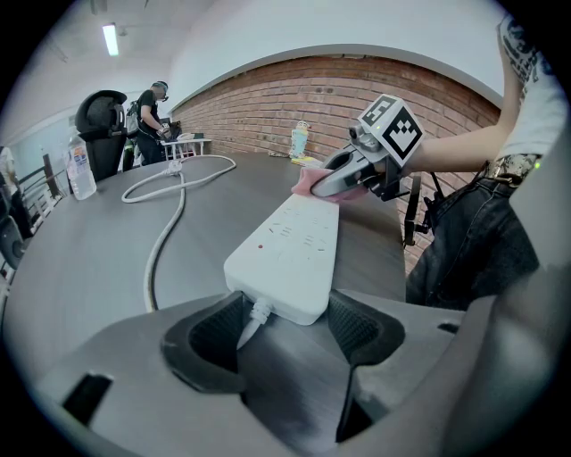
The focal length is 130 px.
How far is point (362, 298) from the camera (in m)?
0.07
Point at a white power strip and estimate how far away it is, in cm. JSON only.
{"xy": [290, 253], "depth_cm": 11.9}
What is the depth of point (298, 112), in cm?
72.8
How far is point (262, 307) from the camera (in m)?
0.09
